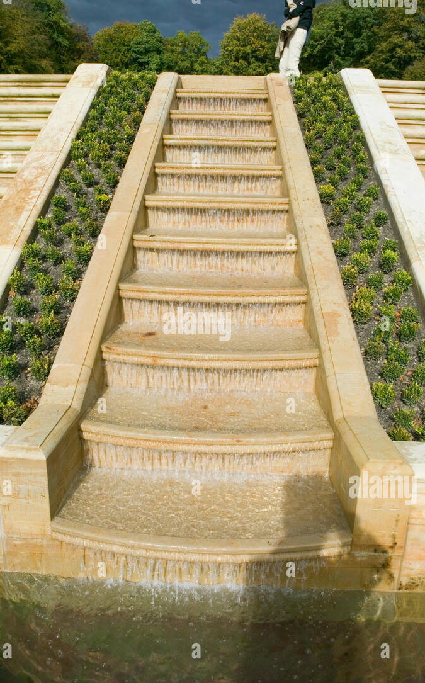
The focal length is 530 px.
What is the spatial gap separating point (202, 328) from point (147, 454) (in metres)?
1.97

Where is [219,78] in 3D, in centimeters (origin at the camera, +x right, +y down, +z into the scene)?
(15, -595, 1211)

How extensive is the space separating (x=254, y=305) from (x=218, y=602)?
11.6 ft

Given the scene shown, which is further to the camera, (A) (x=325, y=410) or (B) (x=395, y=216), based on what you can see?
(B) (x=395, y=216)

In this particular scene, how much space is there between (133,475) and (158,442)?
44 cm

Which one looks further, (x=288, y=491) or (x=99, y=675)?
(x=288, y=491)

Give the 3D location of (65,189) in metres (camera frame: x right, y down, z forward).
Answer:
(-2.33, -2.41, 8.34)

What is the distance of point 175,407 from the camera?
575 cm

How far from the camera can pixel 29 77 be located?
476 inches

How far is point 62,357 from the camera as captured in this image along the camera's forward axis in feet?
18.5

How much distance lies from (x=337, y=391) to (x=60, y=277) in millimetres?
3898

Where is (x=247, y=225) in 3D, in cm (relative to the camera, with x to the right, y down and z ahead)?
(52, -175, 804)

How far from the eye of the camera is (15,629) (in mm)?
3930

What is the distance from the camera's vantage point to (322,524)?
4.45 metres

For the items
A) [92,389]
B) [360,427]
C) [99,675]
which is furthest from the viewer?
[92,389]

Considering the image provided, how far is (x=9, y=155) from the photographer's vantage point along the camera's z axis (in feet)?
33.1

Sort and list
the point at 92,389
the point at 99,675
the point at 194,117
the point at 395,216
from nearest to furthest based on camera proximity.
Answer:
the point at 99,675 → the point at 92,389 → the point at 395,216 → the point at 194,117

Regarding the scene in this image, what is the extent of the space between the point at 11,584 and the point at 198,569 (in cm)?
160

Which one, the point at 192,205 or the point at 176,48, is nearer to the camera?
the point at 192,205

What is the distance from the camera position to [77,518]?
4.48 metres

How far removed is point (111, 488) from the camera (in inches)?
196

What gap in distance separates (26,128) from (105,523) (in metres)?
9.02

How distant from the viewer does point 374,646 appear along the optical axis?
12.9 feet
